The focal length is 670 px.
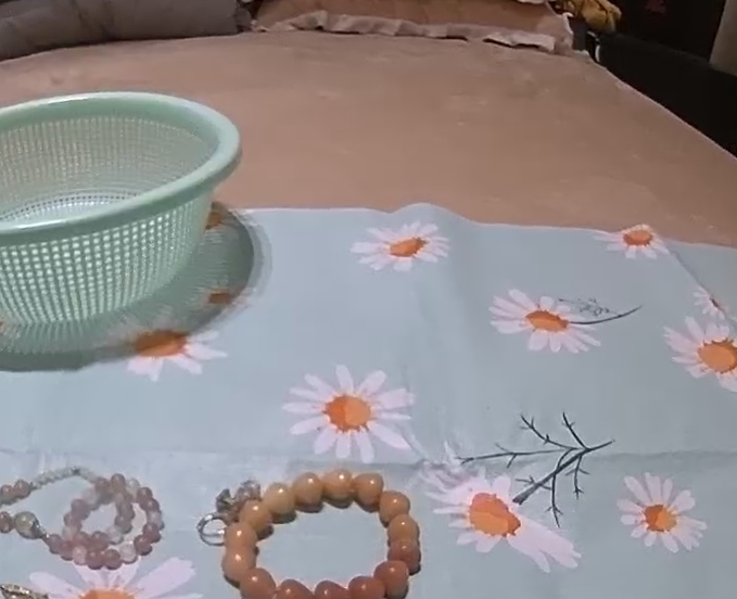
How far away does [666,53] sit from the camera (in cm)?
152.0

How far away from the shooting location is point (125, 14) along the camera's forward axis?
4.082 feet

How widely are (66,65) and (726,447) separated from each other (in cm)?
111.6

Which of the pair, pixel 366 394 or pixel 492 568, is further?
pixel 366 394

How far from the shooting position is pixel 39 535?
209 millimetres

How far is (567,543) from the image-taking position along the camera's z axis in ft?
0.77

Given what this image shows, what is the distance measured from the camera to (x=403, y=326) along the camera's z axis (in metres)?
0.33

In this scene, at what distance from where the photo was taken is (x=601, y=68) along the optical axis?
1.31m

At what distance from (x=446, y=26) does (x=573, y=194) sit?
94.0 cm

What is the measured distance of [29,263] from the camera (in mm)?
271

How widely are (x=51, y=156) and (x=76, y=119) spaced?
31mm

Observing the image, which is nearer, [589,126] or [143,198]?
[143,198]

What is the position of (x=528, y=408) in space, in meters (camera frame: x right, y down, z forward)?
(0.071, 0.045, 0.287)

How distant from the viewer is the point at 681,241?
47.9 centimetres

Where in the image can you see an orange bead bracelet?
[319,596]

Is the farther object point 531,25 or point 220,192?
point 531,25

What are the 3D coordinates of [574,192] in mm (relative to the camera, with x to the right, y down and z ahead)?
(172, -93, 534)

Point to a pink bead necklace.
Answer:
[86, 517]

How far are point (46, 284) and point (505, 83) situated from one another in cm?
79.7
